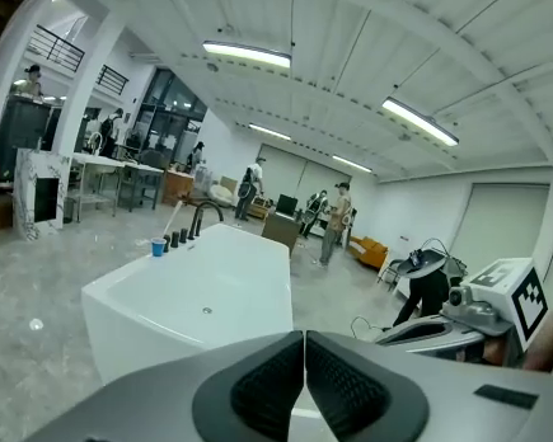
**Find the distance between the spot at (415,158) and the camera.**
3525 mm

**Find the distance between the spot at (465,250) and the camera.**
2312 mm

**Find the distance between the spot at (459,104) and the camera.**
1410 mm

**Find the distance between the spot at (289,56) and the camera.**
1909 mm

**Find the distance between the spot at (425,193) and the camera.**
3698 mm

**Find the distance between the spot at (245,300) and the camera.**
780 mm

